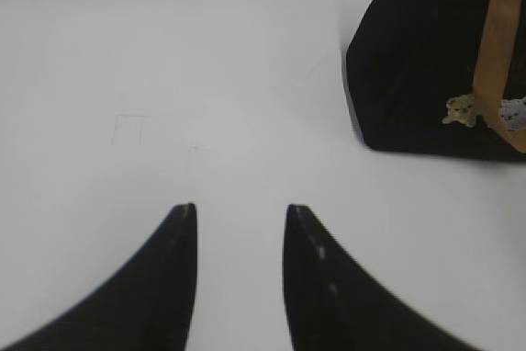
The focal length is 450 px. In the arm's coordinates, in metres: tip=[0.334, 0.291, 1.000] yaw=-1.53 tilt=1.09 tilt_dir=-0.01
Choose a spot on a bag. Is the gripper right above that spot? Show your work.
Bag: at (437, 52)
Going straight down, the gripper lands: below the picture
Error right in the picture ~ 0.182 m
Error up in the picture ~ 0.246 m
Picture right, in the arm's axes = (cos(yaw), sin(yaw)) = (cos(-1.53), sin(-1.53)) = (0.041, -0.999)
Picture up, in the arm's axes = (-sin(yaw), cos(yaw)) = (0.999, 0.041)
Move = error right * picture right + error up * picture up = 0.182 * (0.041, -0.999) + 0.246 * (0.999, 0.041) = (0.253, -0.172) m
Goal = tip + move = (0.334, 0.291) + (0.253, -0.172) = (0.587, 0.119) m
Distance to move = sqrt(0.253**2 + (-0.172)**2) = 0.306 m
Lined up (within 0.02 m)? 0.306 >= 0.02, so no
